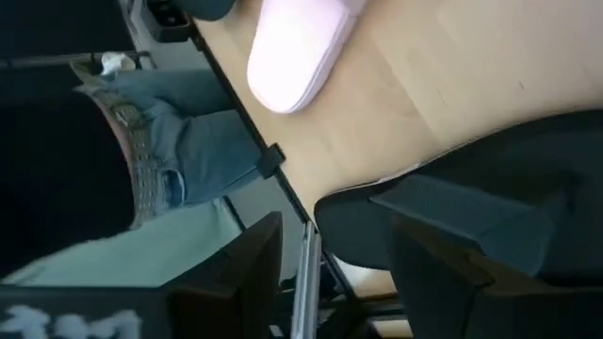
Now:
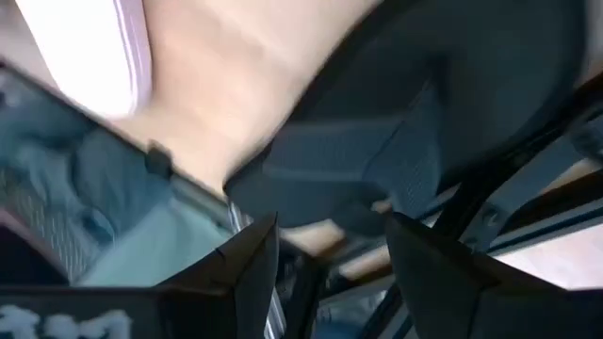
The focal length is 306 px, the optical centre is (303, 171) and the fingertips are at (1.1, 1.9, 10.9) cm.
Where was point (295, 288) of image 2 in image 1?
[330, 319]
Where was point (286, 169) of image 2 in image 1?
[399, 208]
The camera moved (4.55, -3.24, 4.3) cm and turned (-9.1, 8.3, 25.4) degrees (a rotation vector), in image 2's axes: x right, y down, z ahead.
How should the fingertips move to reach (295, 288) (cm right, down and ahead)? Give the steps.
Same point in image 1: (330, 319)
Lens distortion: small
Without the rotation = (330, 319) rotated by (9.1, -8.3, -25.4) degrees = (333, 248)
Disparity in y = 248 - 288 = -40 px
Pixels from centre = 248 - 171 = 77 px
Depth = (focal length * move down - pixels from centre * move ahead) / disparity = (306 * (-3.24) - 77 * 4.3) / (-40) = (-991.44 - 331.1) / (-40) = -1322.54 / (-40) = 33.1 cm
Right of the camera: about -0.8 cm
Down from the camera: about 12.8 cm
From the fingertips = (right, down, depth) - fingertips = (-0.8, 12.8, 33.1) - (1.1, 1.9, 10.9) = (-1.9, 10.9, 22.2) cm
Is that point where the fingertips would close? no
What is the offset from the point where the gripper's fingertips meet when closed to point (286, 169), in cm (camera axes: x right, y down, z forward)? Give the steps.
Same point in image 1: (399, 208)
Lens distortion: small
Without the rotation = (399, 208) rotated by (9.1, -8.3, -25.4) degrees = (349, 126)
Disparity in x = 349 - 286 = 63 px
Pixels from centre = 349 - 303 = 46 px
Depth = (focal length * move right - pixels from centre * move ahead) / disparity = (306 * 4.55 - 46 * 4.3) / 63 = (1392.3 - 197.8) / 63 = 1194.5 / 63 = 19.0 cm
Right of the camera = (x - centre x) * depth / focal length = (286 - 303) * 19.0 / 306 = -1.1 cm
Down from the camera = (y - centre y) * depth / focal length = (169 - 171) * 19.0 / 306 = -0.1 cm
From the fingertips = (right, down, depth) - fingertips = (-1.1, -0.1, 19.0) - (1.1, 1.9, 10.9) = (-2.2, -2.0, 8.1) cm
Is that point where the fingertips would close? no
